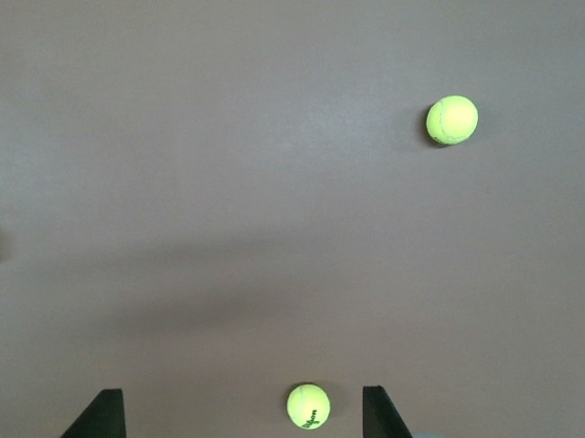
I'm about to grab the ball @ column 453, row 115. How wide is it in cm? A rough figure will do.
The real-world width of the ball @ column 453, row 115 is close to 6 cm.

